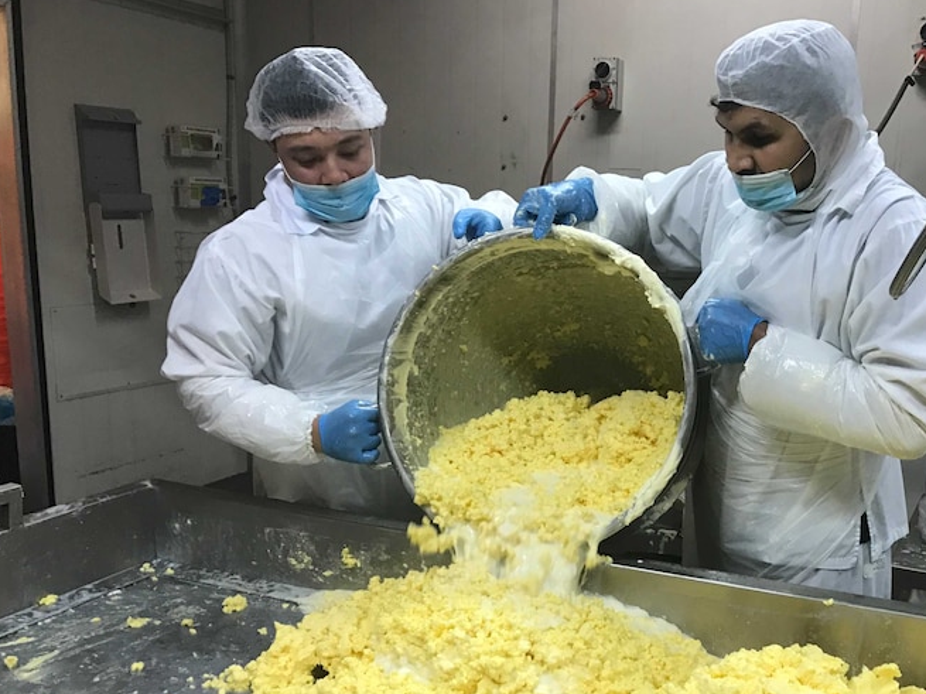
Query: What's the depth of the blue face mask seen at [338, 198] in this frame? A rough figure will do.
Result: 1.8 meters.
